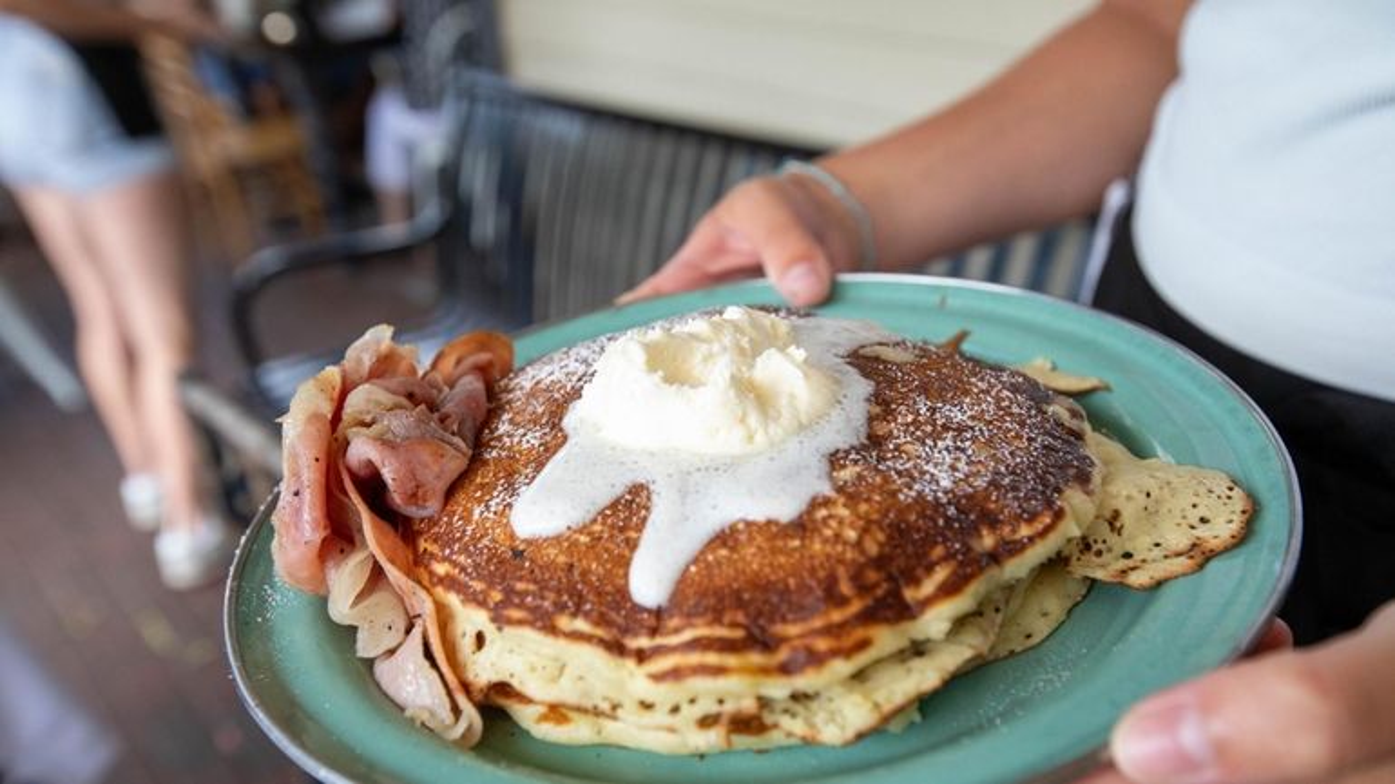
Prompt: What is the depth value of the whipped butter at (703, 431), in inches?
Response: 15.2 in.

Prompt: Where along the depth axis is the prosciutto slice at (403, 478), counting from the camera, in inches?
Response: 15.7 in.

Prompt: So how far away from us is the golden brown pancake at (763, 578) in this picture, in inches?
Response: 14.2 in.

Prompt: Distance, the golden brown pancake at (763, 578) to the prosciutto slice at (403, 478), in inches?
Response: 4.1 in.

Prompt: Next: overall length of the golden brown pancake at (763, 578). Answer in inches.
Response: 6.5 in.

